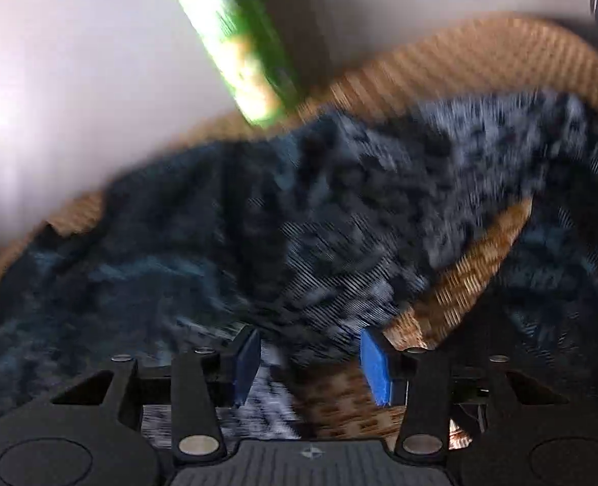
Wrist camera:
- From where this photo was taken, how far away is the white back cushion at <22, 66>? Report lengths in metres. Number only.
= 0.288
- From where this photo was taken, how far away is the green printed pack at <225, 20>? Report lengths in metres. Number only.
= 0.275
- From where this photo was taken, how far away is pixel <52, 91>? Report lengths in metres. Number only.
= 0.320
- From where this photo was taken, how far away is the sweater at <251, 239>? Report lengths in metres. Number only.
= 0.290
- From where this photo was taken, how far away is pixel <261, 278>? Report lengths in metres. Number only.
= 0.271
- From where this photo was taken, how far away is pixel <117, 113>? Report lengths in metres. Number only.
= 0.354
